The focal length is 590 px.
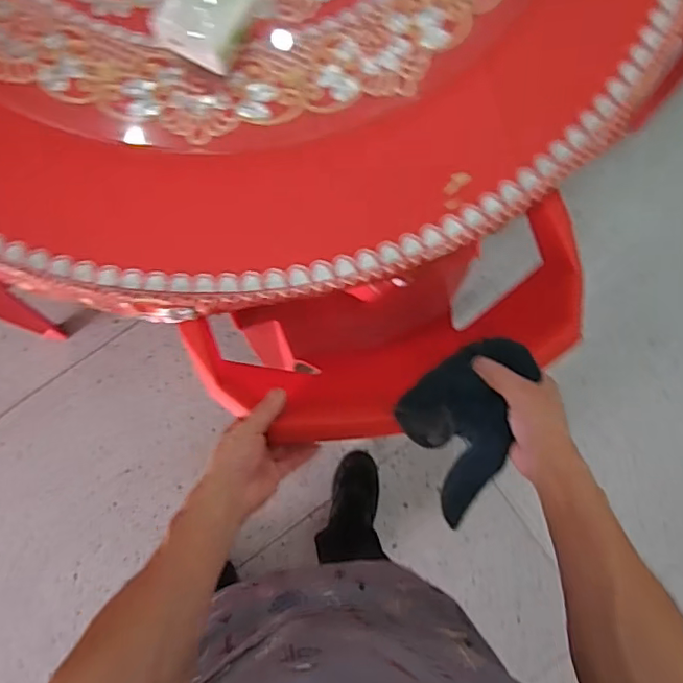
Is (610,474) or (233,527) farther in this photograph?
(610,474)

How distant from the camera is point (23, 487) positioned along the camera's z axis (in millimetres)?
1389

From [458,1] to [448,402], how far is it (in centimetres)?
51.8

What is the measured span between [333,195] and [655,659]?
21.80 inches

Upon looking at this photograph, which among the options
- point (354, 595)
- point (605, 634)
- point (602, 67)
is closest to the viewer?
point (605, 634)

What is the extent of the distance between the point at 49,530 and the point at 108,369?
1.294ft

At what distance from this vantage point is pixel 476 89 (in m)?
0.750

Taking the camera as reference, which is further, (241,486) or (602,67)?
(602,67)

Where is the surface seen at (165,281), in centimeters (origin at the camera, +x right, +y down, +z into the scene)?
(-21.1, -7.2, 71.3)

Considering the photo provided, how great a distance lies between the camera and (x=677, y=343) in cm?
141.6

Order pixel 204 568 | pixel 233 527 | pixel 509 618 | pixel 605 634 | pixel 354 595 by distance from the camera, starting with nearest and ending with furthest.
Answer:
pixel 605 634 → pixel 204 568 → pixel 233 527 → pixel 354 595 → pixel 509 618

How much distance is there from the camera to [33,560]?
4.493ft

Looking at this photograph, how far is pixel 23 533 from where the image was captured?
54.34 inches

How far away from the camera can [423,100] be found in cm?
74.9

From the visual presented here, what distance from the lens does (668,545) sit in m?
1.457

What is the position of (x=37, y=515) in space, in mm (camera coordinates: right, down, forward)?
(-711, 406, 1388)

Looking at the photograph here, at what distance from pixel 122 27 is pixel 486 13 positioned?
457 millimetres

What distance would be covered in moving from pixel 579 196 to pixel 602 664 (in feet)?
3.922

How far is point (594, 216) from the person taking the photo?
1.416m

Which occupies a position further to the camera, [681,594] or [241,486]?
[681,594]

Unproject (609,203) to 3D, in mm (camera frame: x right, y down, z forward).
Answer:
(634, -328, 1408)

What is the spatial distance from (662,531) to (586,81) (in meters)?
1.136

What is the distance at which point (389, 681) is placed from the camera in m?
0.341
